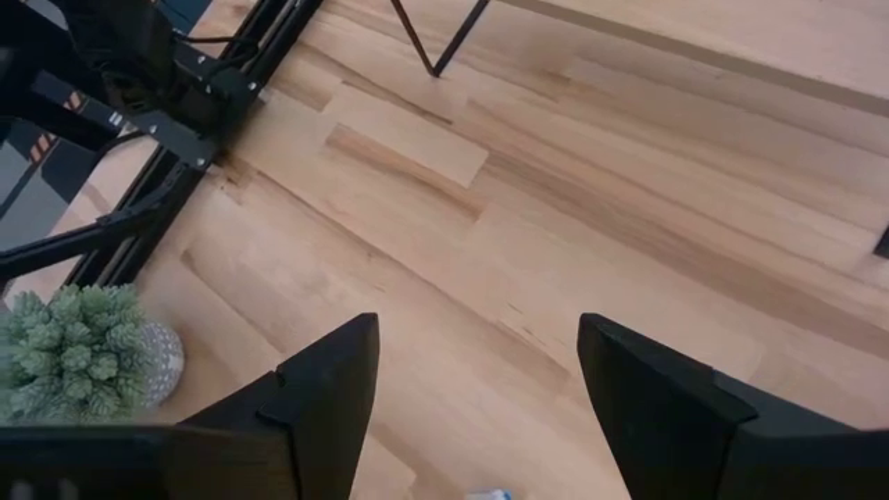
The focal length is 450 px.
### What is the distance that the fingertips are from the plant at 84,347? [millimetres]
415mm

